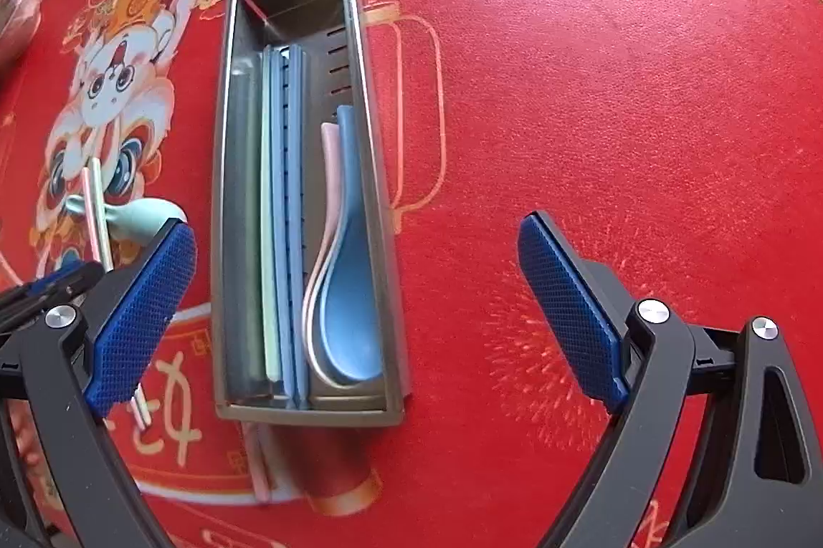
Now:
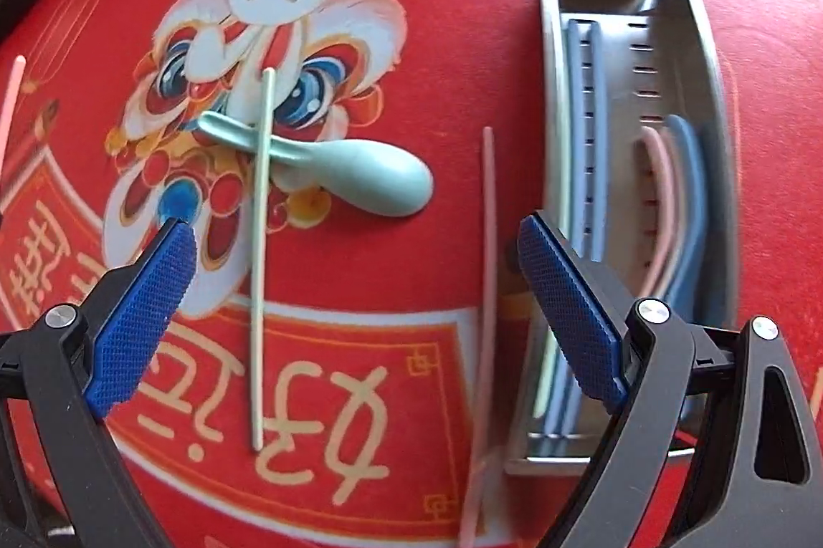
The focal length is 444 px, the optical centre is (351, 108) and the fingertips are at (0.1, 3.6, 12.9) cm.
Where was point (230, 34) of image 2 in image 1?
[83, 138]
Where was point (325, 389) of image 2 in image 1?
[154, 374]
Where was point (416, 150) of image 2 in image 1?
[179, 190]
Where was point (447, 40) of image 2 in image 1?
[198, 101]
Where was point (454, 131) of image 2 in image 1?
[201, 169]
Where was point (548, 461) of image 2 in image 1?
[256, 409]
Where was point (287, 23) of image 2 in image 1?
[112, 120]
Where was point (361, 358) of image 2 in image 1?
[168, 347]
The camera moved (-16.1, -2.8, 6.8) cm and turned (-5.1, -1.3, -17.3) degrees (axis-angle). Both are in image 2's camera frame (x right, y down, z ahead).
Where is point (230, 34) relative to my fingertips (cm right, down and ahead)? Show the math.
In image 1: (83, 138)
Lens distortion: too large to triangulate
Depth by eye ~ 32.1 cm
Right of the camera ~ -9.1 cm
Down from the camera ~ -5.5 cm
Offset = (right, down, depth) - fingertips = (-9.1, -5.5, 32.1) - (0.1, 3.6, 12.9) = (-9.2, -9.1, 19.2) cm
Is that point where the fingertips would close? no
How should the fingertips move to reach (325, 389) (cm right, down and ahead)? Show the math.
In image 1: (154, 374)
Lens distortion: too large to triangulate
Depth by eye ~ 19.0 cm
Right of the camera ~ -1.3 cm
Down from the camera ~ 14.1 cm
Offset = (right, down, depth) - fingertips = (-1.3, 14.1, 19.0) - (0.1, 3.6, 12.9) = (-1.4, 10.5, 6.1) cm
Is that point where the fingertips would close? no
